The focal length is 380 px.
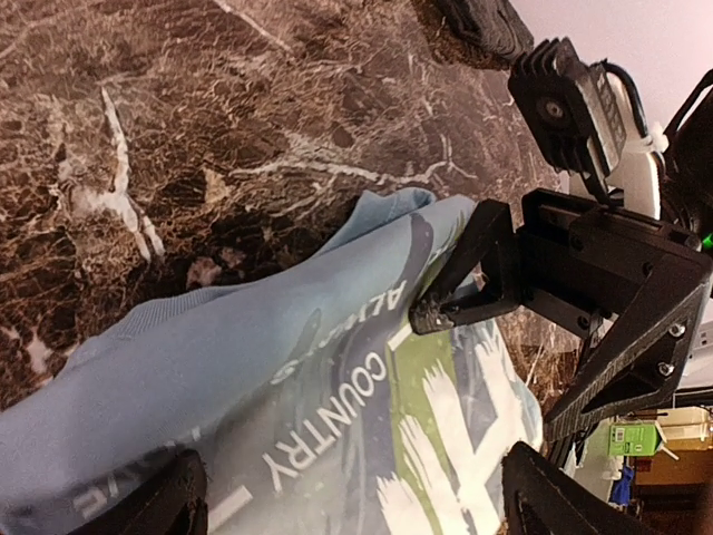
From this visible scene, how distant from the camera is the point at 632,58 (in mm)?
457

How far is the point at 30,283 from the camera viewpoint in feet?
0.300

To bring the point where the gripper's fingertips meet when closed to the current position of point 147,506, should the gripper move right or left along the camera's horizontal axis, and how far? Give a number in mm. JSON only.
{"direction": "left", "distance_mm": 44}

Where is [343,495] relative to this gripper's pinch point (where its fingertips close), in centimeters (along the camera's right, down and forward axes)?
(-0.4, 2.5, 2.5)

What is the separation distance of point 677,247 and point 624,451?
82.1 centimetres

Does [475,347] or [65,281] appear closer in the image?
[65,281]

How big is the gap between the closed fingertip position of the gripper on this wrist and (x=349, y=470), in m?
0.036

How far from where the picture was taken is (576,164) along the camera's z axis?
0.133m

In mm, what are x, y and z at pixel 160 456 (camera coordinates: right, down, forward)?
(-51, 51, 87)

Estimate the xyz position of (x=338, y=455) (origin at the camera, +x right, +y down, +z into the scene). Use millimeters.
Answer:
(-3, 66, 124)

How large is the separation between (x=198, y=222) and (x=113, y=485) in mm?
97

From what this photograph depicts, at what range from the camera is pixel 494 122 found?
0.377 m

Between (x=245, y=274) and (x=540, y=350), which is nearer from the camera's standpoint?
(x=245, y=274)

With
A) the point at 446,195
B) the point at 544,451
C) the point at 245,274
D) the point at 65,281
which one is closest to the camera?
the point at 65,281

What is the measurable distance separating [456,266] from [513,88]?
0.087m

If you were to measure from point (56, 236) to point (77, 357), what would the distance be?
40 mm

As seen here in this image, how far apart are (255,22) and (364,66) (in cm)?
8.4

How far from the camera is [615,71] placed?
0.342ft

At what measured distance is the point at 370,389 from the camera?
14.8cm

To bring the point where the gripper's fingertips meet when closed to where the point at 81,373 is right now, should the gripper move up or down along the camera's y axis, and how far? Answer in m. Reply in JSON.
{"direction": "up", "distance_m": 0.027}

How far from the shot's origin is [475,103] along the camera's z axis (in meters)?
0.349

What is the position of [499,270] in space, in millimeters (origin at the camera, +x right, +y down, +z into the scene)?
(82, 1, 193)

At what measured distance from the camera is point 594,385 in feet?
0.337

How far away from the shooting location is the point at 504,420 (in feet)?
0.620

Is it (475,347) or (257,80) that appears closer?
(257,80)

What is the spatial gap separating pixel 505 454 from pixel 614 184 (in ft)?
0.491

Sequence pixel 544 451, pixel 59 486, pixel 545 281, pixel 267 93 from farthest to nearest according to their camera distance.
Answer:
pixel 544 451
pixel 545 281
pixel 267 93
pixel 59 486
